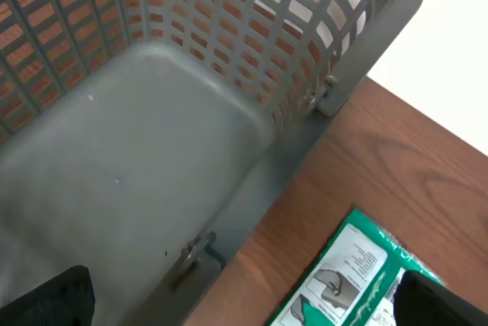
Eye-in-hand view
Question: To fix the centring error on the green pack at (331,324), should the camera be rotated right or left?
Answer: right

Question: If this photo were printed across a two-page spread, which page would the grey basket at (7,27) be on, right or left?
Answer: left

